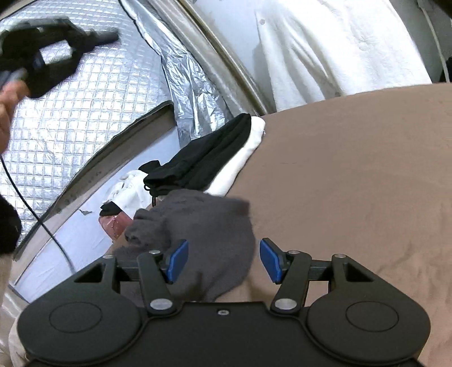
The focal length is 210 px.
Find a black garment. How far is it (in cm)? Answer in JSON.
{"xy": [198, 162], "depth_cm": 51.8}
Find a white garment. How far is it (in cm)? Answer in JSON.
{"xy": [325, 48], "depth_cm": 64.2}
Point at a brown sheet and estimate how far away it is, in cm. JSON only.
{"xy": [353, 175], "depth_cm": 31.7}
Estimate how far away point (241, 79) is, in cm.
117.5
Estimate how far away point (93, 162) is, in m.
0.887
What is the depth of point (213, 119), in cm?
116.6
